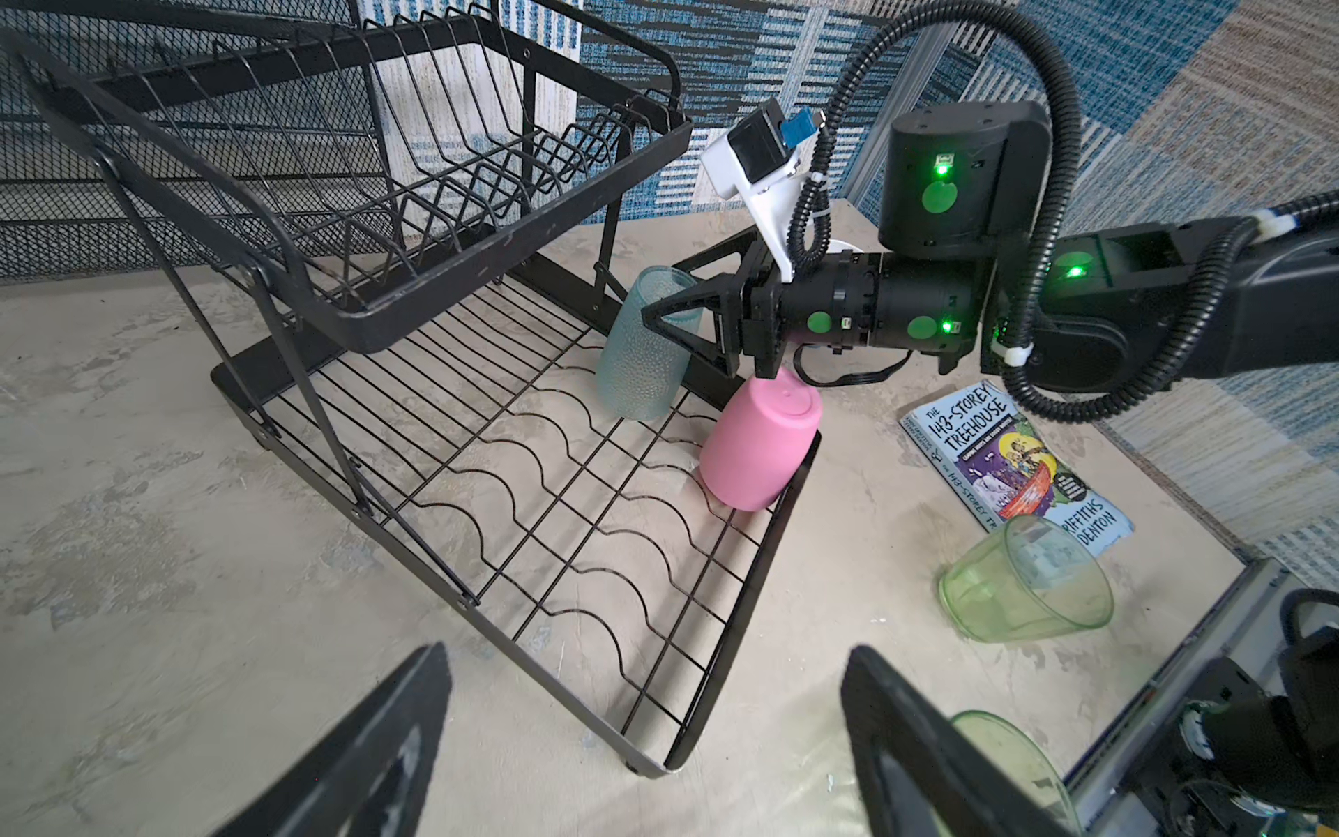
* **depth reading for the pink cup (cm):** 35.8
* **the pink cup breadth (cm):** 6.9
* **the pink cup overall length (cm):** 11.8
